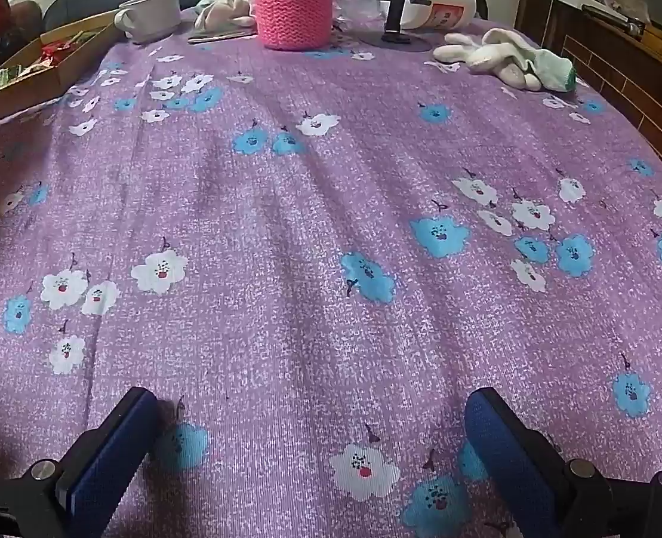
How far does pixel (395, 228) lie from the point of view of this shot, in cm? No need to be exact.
15
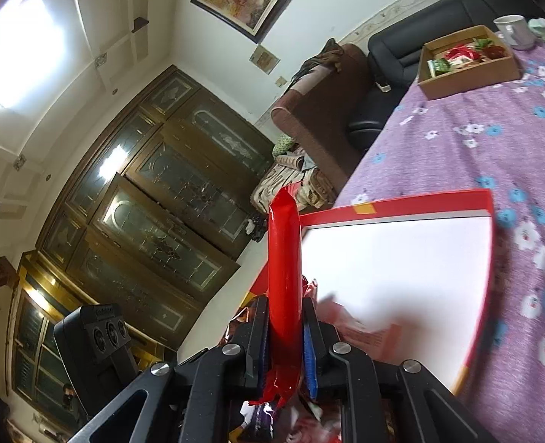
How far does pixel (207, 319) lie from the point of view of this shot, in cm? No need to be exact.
262
